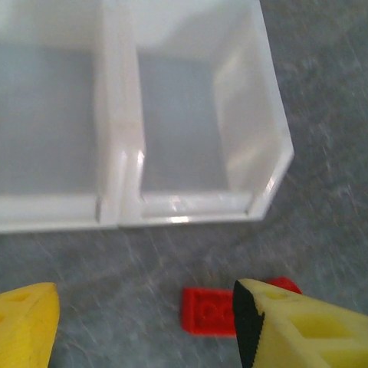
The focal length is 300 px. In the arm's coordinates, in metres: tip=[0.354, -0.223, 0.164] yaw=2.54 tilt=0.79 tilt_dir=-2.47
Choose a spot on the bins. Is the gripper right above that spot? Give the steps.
Bins: at (120, 206)
Spot straight below the gripper: (90, 285)
Error right in the image ≈ 0.013 m
Error up in the image ≈ 0.053 m
Image right, in the arm's axes = (cos(yaw), sin(yaw)) = (cos(2.54), sin(2.54)) = (-0.824, 0.566)
Image up, in the arm's axes = (-sin(yaw), cos(yaw)) = (-0.566, -0.824)
Move = error right × image right + error up × image up = 0.013 × (-0.824, 0.566) + 0.053 × (-0.566, -0.824) = (-0.041, -0.036) m
Target = tip + move = (0.354, -0.223) + (-0.041, -0.036) = (0.313, -0.259) m
Distance to move = √((-0.041)² + (-0.036)²) = 0.055 m
Lined up (within 0.02 m)? 0.055 ≥ 0.02, so no
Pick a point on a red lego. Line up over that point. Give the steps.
Red lego: at (207, 311)
Spot straight below the gripper: (90, 285)
Error right in the image ≈ 0.087 m
Error up in the image ≈ -0.019 m
Image right, in the arm's axes = (cos(yaw), sin(yaw)) = (cos(2.54), sin(2.54)) = (-0.824, 0.566)
Image up, in the arm's axes = (-sin(yaw), cos(yaw)) = (-0.566, -0.824)
Move = error right × image right + error up × image up = 0.087 × (-0.824, 0.566) + (-0.019) × (-0.566, -0.824) = (-0.061, 0.065) m
Target = tip + move = (0.354, -0.223) + (-0.061, 0.065) = (0.293, -0.158) m
Distance to move = √((-0.061)² + 0.065²) = 0.089 m
Lined up before moving (within 0.02 m)? 0.089 ≥ 0.02, so no
